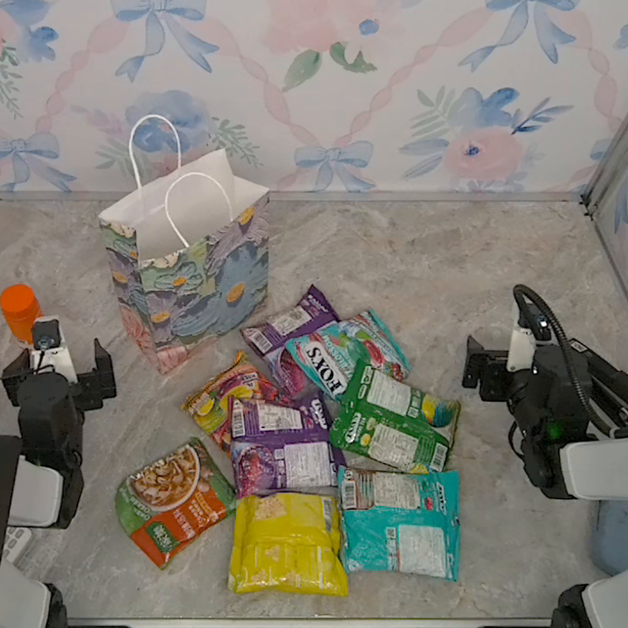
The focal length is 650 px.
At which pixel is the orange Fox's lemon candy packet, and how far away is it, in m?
(210, 404), 0.929 m
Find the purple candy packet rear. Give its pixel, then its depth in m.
(314, 312), 1.031 m
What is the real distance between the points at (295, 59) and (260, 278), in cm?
36.2
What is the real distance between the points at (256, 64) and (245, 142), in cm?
15.8
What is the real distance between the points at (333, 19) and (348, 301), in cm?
44.6
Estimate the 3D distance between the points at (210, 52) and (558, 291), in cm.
70.0
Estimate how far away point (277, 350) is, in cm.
98.7
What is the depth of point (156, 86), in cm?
108.6
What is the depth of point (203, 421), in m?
0.923
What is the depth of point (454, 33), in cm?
102.0
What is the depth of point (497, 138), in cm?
117.2
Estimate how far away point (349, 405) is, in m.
0.925
